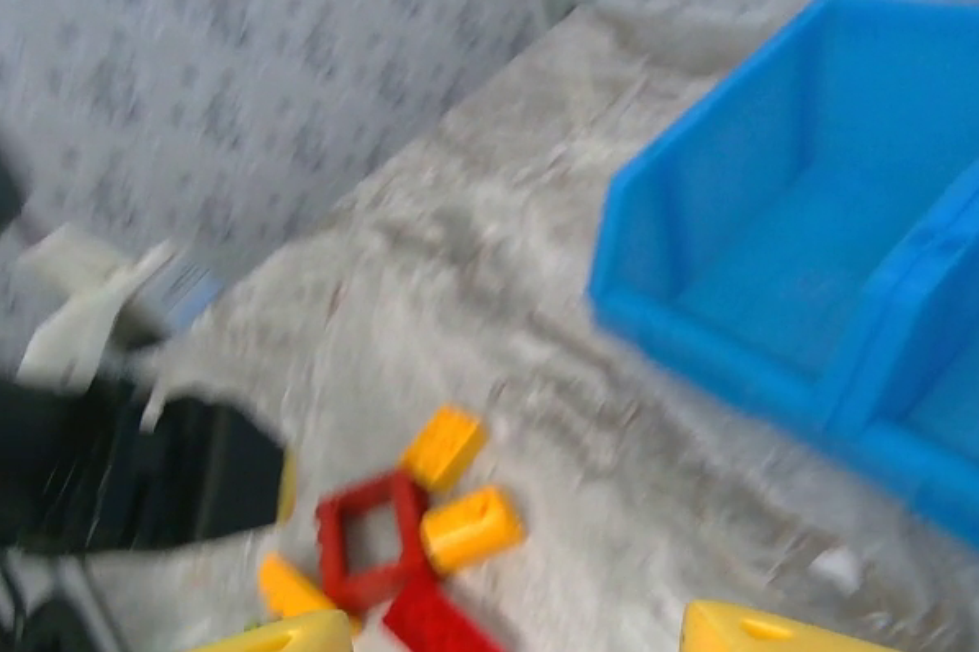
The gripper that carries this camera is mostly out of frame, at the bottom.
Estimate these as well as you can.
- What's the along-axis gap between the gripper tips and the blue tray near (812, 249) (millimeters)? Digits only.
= 340
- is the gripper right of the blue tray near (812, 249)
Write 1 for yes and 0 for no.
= 0
